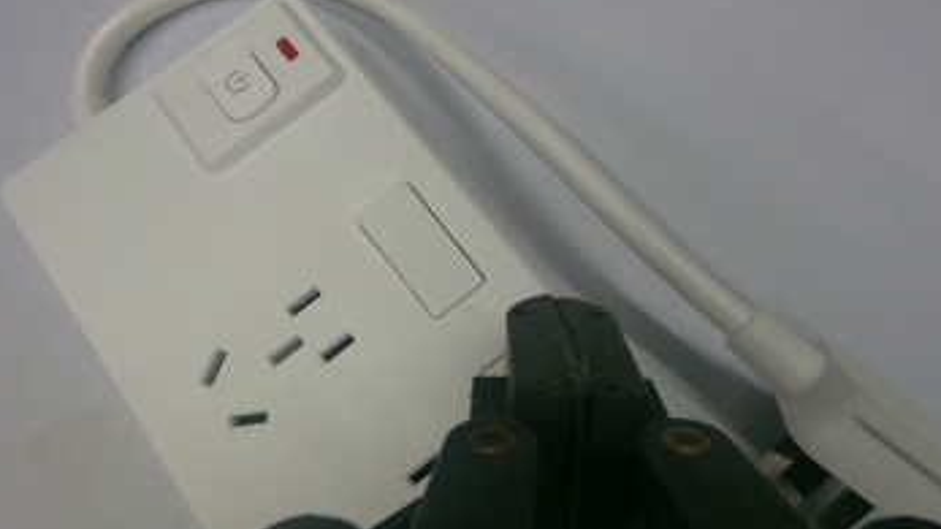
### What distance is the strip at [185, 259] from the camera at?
5.0 in.

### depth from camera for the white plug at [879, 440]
3.9 in.

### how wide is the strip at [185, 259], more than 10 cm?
No.

